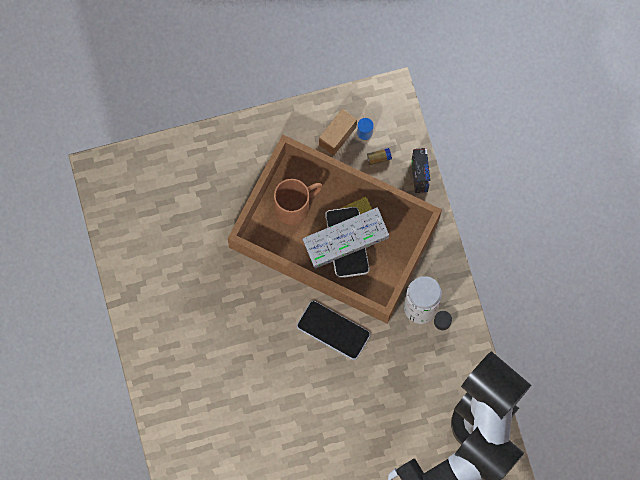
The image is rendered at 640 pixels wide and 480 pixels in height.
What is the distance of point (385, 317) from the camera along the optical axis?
13.043 ft

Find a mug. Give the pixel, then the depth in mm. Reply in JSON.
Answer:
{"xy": [293, 200], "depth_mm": 4086}

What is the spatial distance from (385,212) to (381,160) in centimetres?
11.5

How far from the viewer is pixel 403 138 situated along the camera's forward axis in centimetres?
413.4

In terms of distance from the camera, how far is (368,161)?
4.106 meters

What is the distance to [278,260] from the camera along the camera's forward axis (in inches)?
156.63

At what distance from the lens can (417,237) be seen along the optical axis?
4069 mm

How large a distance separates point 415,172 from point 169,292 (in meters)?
0.587

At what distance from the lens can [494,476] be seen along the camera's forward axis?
350.4 cm

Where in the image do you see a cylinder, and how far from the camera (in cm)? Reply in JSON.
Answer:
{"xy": [365, 128], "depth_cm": 408.6}

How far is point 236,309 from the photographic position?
4026 mm

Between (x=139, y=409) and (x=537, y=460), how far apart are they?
121.3cm

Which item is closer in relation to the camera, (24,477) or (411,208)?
(411,208)

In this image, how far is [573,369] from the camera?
4.788m

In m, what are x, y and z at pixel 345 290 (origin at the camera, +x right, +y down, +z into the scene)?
(0.054, 0.106, 3.962)

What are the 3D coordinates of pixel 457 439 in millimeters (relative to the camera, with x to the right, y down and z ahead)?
(287, 417, 3935)

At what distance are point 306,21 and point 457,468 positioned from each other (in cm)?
184.4

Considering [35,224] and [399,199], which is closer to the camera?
[399,199]
